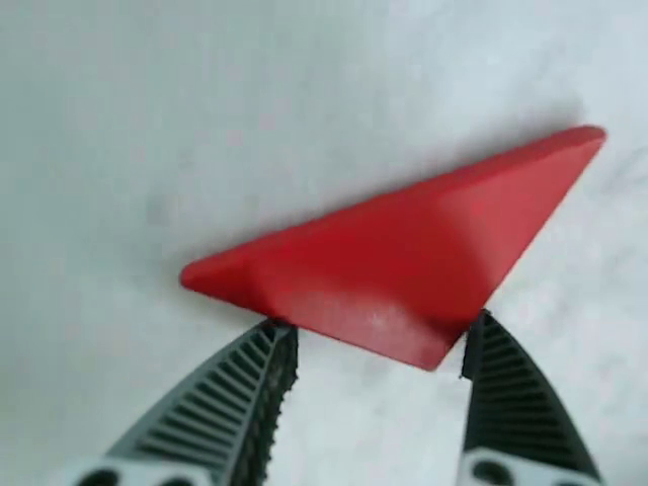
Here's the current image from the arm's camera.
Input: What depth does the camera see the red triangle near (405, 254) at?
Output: 11 cm
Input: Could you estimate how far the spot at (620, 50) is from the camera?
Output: 9 cm
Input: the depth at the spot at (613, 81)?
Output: 10 cm
